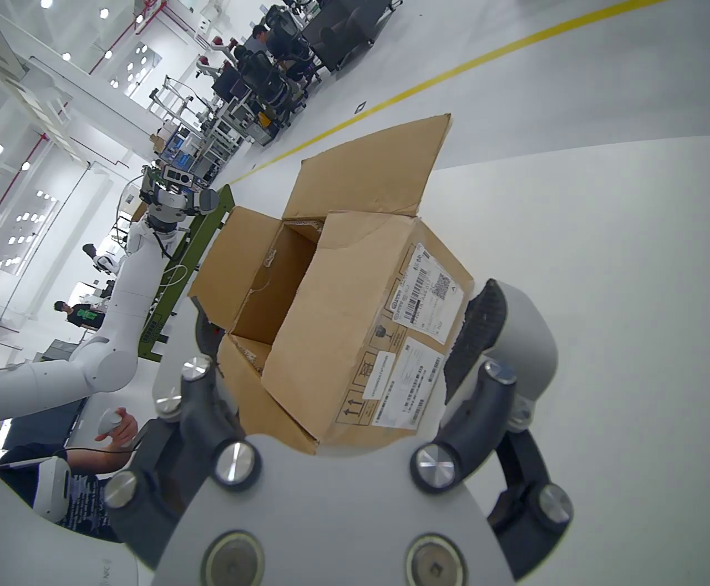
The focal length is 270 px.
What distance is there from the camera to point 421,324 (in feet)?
0.94

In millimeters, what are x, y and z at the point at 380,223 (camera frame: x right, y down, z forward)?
(38, -63, 285)

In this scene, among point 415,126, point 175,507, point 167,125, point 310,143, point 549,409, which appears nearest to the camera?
point 175,507

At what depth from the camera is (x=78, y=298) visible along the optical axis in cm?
412.1

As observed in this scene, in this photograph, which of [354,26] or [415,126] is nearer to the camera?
[415,126]

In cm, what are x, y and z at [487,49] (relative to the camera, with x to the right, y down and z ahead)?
(90.5, -145.9, 152.8)

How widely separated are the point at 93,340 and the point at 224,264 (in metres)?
0.35

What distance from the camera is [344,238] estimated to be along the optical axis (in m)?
0.31

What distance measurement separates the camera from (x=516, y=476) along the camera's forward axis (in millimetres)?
69

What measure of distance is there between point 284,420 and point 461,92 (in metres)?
1.95

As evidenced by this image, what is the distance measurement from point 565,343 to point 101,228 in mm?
6768

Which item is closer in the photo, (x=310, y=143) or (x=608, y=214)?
(x=608, y=214)

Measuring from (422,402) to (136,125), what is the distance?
6.39 meters

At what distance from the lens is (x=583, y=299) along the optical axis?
26.1 cm

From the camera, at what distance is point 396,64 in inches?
90.09

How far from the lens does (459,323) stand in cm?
34.2

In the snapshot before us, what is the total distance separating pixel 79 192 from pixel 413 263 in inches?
281.70

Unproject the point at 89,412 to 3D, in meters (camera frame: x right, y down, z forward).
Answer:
(-3.417, 1.757, 3.331)

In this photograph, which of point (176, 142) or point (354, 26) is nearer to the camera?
point (354, 26)

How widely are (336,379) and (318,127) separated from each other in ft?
10.55

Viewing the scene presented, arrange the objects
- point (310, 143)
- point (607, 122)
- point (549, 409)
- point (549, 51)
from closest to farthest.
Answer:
point (549, 409)
point (607, 122)
point (549, 51)
point (310, 143)

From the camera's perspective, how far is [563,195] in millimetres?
315

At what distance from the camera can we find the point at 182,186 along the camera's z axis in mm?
614
